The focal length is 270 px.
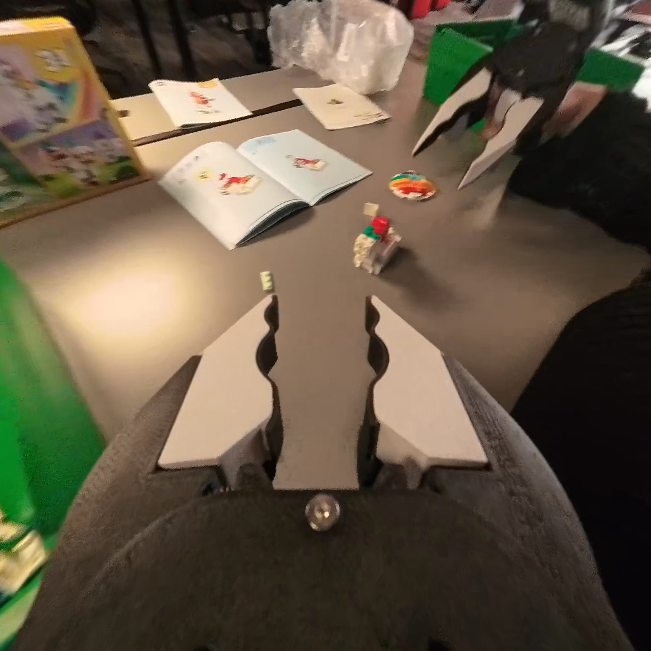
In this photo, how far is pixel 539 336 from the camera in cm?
27.3

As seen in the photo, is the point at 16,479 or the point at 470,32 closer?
the point at 16,479

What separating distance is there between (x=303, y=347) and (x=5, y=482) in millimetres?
221

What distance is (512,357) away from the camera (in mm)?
259

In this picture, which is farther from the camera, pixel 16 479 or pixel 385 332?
pixel 16 479

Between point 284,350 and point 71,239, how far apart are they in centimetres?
27.8

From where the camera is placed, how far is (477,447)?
65 millimetres

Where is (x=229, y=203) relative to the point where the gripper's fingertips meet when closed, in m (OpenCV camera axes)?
(-0.117, -0.132, 0.179)

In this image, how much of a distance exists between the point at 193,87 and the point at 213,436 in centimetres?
70.4

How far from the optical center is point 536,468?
6.1cm

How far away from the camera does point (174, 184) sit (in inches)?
14.24

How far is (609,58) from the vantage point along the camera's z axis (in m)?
0.45

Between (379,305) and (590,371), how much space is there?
0.705 feet

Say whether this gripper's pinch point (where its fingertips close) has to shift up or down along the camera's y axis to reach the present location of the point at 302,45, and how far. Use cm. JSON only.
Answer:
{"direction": "up", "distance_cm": 56.5}

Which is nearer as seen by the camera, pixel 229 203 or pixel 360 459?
pixel 360 459

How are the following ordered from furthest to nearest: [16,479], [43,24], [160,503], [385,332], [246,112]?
[246,112], [43,24], [16,479], [385,332], [160,503]

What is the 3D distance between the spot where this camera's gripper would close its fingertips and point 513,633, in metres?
0.13

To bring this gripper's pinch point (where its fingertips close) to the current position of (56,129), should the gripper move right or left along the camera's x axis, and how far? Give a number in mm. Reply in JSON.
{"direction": "left", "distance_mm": 279}

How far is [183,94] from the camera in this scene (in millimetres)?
503

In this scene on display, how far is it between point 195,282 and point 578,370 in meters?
0.36

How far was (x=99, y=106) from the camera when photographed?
0.959 feet

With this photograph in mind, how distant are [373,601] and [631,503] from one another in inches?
8.17

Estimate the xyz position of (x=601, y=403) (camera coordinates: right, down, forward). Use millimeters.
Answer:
(196, 56, 194)

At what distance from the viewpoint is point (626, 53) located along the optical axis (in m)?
1.36

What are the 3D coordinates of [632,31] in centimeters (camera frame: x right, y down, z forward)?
(174.9, -167.6, 155.8)

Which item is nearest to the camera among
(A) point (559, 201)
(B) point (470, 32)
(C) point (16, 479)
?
(C) point (16, 479)

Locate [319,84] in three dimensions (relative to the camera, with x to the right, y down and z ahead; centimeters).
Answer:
(-1.3, -51.0, 57.8)
